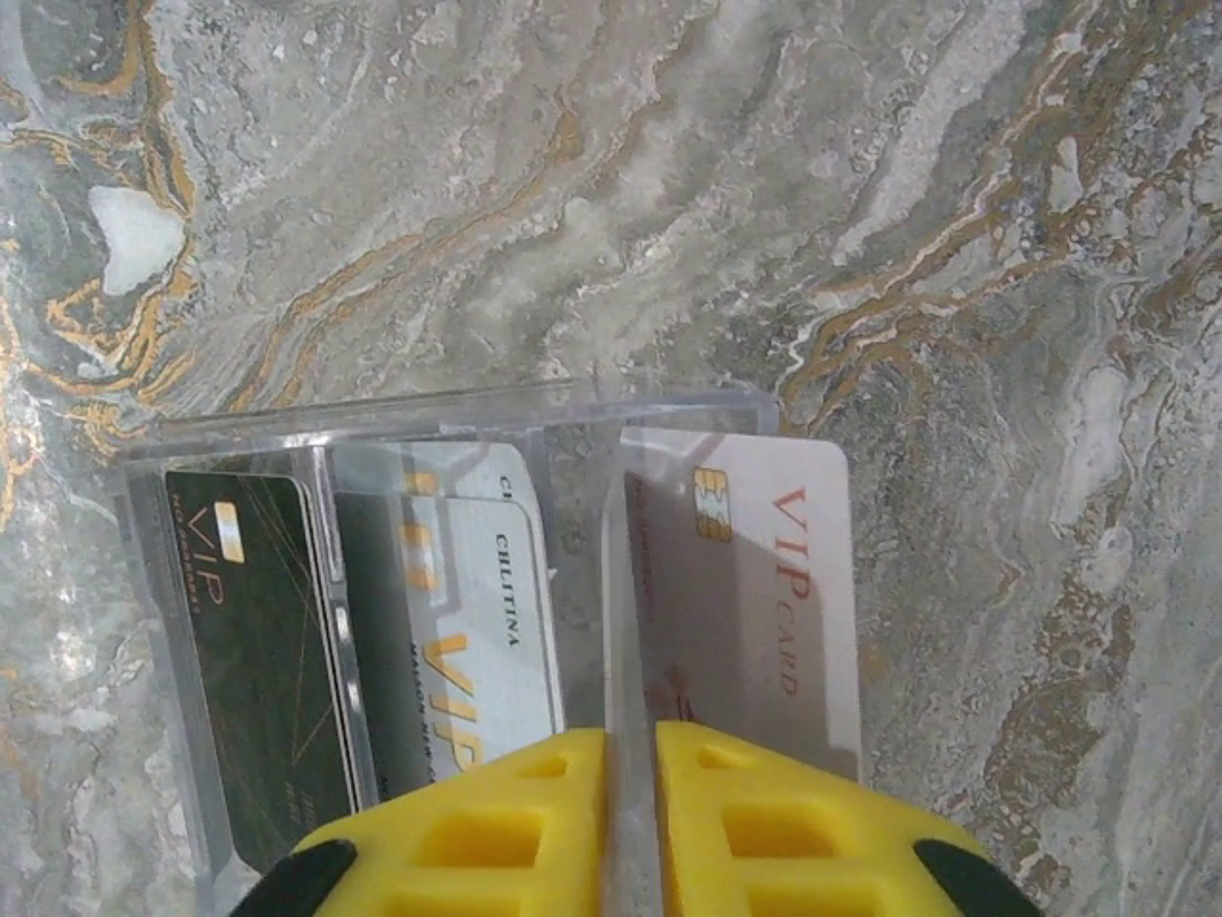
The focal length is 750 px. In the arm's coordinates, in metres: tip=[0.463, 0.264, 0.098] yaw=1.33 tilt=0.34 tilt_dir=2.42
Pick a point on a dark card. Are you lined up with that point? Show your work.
Dark card: at (258, 652)
Spot straight below the gripper: (563, 567)
Error right in the image ≈ -0.058 m
Error up in the image ≈ -0.005 m
Image right, in the arm's axes = (cos(yaw), sin(yaw)) = (cos(1.33), sin(1.33)) = (0.238, 0.971)
Image up, in the arm's axes = (-sin(yaw), cos(yaw)) = (-0.971, 0.238)
Move = error right · image right + error up · image up = -0.058 · (0.238, 0.971) + (-0.005) · (-0.971, 0.238) = (-0.009, -0.058) m
New position = tip + move = (0.463, 0.264) + (-0.009, -0.058) = (0.454, 0.206) m
Distance to move = √((-0.009)² + (-0.058)²) = 0.059 m
Lined up (within 0.02 m)? 0.059 ≥ 0.02, so no
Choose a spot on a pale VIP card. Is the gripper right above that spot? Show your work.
Pale VIP card: at (745, 593)
Spot straight below the gripper: (563, 567)
Error right in the image ≈ 0.019 m
Error up in the image ≈ 0.016 m (measured parallel to the ground, though from here the point appears below the landing spot)
Image right, in the arm's axes = (cos(yaw), sin(yaw)) = (cos(1.33), sin(1.33)) = (0.238, 0.971)
Image up, in the arm's axes = (-sin(yaw), cos(yaw)) = (-0.971, 0.238)
Move = error right · image right + error up · image up = 0.019 · (0.238, 0.971) + 0.016 · (-0.971, 0.238) = (-0.011, 0.022) m
New position = tip + move = (0.463, 0.264) + (-0.011, 0.022) = (0.452, 0.286) m
Distance to move = √((-0.011)² + 0.022²) = 0.025 m
Lined up (within 0.02 m)? 0.025 ≥ 0.02, so no
